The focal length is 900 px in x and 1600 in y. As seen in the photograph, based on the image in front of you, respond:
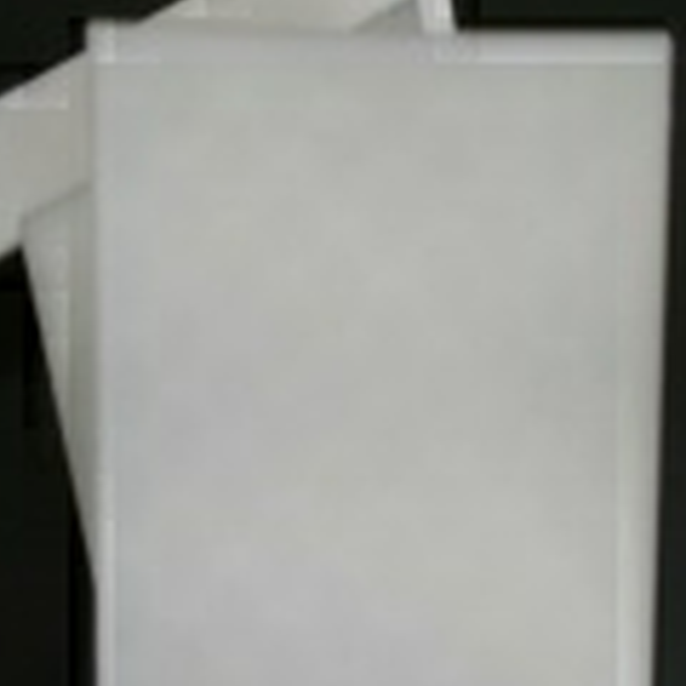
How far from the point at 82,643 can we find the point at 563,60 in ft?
0.679

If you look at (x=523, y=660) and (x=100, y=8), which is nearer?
(x=523, y=660)

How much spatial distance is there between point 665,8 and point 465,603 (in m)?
0.197

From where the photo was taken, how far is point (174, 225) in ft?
0.297

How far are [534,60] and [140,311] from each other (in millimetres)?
42

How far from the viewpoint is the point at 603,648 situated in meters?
0.094

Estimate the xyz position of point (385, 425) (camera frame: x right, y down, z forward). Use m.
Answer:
(0.004, 0.005, 0.092)

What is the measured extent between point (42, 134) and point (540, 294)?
162 millimetres

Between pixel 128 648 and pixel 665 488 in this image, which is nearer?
pixel 128 648

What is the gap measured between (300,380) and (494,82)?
0.026m

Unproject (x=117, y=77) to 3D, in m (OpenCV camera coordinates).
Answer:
(-0.022, -0.015, 0.089)

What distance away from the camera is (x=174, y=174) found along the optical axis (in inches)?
3.54

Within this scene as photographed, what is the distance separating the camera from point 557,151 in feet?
0.297

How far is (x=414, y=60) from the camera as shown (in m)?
0.090

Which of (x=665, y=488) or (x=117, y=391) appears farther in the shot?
(x=665, y=488)

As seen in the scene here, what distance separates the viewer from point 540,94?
9.0cm

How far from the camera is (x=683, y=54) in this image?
262 millimetres

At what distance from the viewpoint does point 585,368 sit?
0.092 meters

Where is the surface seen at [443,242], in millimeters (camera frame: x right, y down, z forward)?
(10, -6, 91)

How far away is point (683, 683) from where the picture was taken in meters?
0.274

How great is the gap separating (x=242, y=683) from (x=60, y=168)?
14.9 centimetres
